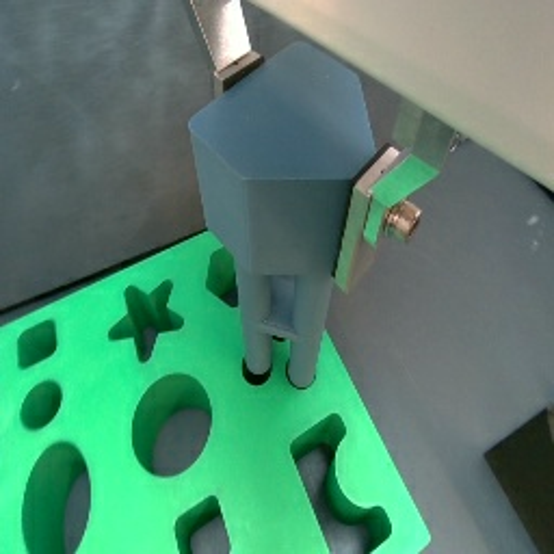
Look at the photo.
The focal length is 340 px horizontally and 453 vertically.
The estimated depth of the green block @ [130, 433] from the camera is 221 mm.
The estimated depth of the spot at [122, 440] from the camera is 219 mm.
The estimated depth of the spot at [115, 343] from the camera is 251 mm.
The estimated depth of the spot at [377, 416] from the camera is 278 mm.
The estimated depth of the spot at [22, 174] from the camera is 306 mm.
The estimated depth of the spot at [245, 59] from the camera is 140 mm.
